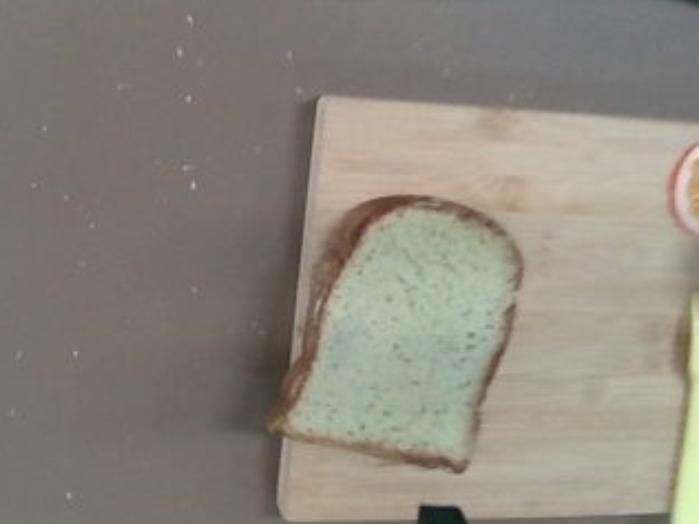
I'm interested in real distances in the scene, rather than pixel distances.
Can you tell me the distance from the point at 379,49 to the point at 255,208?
0.106 meters

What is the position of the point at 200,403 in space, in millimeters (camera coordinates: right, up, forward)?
(-83, -78, 471)

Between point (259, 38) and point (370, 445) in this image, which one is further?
point (370, 445)

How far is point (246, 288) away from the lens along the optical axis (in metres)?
0.462

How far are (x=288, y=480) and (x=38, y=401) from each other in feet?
0.473

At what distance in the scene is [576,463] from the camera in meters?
0.534

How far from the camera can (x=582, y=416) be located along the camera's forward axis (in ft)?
1.729

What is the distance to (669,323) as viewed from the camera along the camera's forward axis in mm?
527

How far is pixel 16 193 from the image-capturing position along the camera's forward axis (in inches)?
16.25

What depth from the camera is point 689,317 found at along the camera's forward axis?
1.733ft

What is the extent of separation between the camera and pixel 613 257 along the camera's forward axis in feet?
1.658

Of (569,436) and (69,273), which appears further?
(569,436)

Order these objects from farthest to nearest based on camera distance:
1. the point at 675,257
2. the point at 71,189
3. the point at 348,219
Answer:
the point at 675,257, the point at 348,219, the point at 71,189

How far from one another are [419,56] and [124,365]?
228mm

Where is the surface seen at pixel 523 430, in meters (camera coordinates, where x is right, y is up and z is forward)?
(0.098, -0.096, 0.518)

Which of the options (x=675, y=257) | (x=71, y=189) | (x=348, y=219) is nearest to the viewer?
(x=71, y=189)

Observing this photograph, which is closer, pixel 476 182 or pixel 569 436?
pixel 476 182

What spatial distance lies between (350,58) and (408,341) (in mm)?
151

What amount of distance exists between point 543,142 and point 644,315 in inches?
4.86

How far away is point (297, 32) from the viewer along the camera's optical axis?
0.434 metres

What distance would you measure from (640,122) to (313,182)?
0.604 ft

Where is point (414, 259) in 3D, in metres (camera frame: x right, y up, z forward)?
(0.032, 0.002, 0.450)

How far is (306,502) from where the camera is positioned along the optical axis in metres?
0.488
